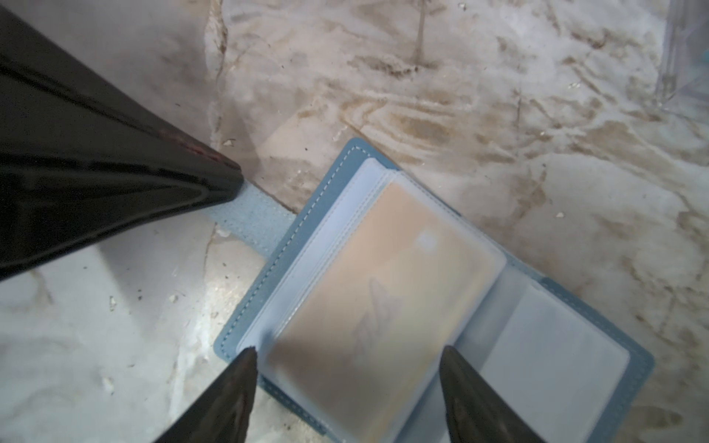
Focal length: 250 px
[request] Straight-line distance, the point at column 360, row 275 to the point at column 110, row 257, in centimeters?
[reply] The distance from the point at column 360, row 275 to the point at column 110, row 257 is 10.7 centimeters.
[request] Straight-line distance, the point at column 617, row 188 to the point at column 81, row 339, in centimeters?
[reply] The distance from the point at column 617, row 188 to the point at column 81, row 339 is 24.5 centimeters.
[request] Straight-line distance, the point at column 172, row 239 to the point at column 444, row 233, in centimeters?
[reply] The distance from the point at column 172, row 239 to the point at column 444, row 233 is 11.6 centimeters.
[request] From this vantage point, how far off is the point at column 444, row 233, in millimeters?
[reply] The point at column 444, row 233 appears at a camera distance of 103 millimeters.
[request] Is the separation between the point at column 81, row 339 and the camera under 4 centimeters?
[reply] no
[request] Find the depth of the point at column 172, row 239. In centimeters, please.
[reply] From the viewpoint of this photo, the point at column 172, row 239 is 10.8 centimeters away.
